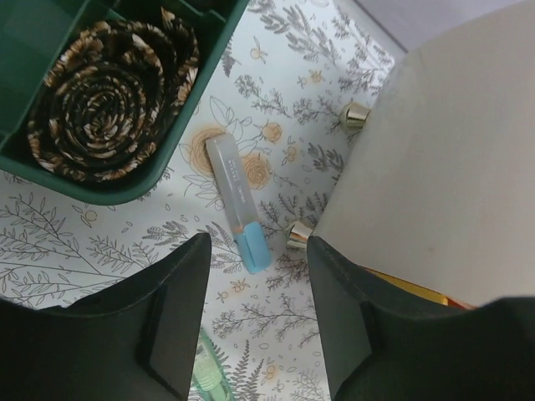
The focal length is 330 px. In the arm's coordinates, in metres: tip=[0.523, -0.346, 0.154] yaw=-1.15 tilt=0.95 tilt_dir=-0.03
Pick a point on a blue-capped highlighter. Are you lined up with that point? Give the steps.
Blue-capped highlighter: pixel (236, 200)
Going straight down, the gripper lands at: (176, 218)
Gap right in the image ≈ 0.043 m
Gap up in the image ≈ 0.015 m
Image right, in the arm's axes = (cos(yaw), sin(yaw)) = (cos(-1.15), sin(-1.15)) = (0.408, -0.913)
Image up, in the arm's axes = (-sin(yaw), cos(yaw)) = (0.913, 0.408)
Move = gap right × image right + gap up × image up = 0.043 × (0.408, -0.913) + 0.015 × (0.913, 0.408) = (0.031, -0.033) m
Goal = tip + move = (0.523, -0.346) + (0.031, -0.033) = (0.554, -0.379) m
Distance to move = √(0.031² + (-0.033)²) = 0.045 m
Lined up (within 0.02 m)? 0.045 ≥ 0.02, so no
